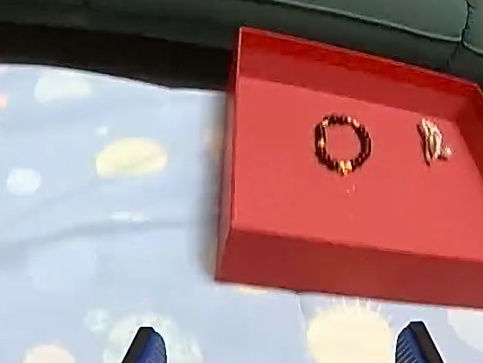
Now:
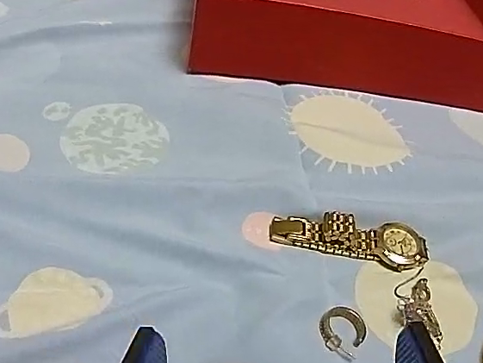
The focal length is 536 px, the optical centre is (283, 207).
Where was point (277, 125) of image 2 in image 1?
[295, 345]
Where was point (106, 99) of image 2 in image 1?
[142, 311]
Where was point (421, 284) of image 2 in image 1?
out of view
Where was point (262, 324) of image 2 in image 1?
out of view
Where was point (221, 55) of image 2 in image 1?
[247, 271]
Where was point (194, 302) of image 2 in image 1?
out of view
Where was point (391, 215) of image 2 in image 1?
out of view
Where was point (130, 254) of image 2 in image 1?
out of view
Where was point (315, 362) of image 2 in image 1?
out of view
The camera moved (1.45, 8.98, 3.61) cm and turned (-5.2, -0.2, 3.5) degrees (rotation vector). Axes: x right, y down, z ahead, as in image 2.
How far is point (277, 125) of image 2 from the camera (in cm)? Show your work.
In image 1: (295, 345)
Lens distortion: small
Corrected for the turn = (295, 345) rotated by (5.2, 0.2, -3.5) degrees = (303, 293)
Parallax in y = 293 - 125 = 168 px
Pixels from centre = 293 - 207 = 86 px
Depth = (focal length * move down - pixels from centre * move ahead) / parallax = (536 * 8.98 - 86 * 3.61) / 168 = (4813.28 - 310.46) / 168 = 4502.82 / 168 = 26.8 cm
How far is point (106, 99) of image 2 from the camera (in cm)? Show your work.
In image 1: (142, 311)
Lens distortion: too large to triangulate
Estimated depth ≈ 25.3 cm
